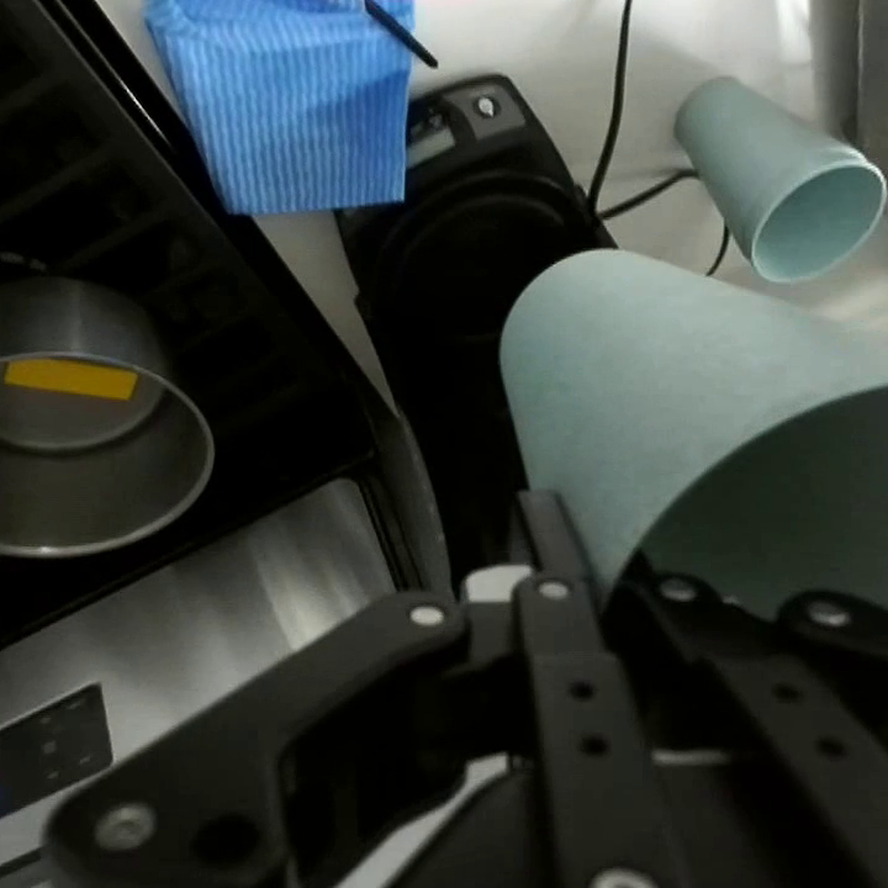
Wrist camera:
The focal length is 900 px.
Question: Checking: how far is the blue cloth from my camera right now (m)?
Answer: 0.541

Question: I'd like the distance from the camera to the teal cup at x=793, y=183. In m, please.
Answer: 0.541

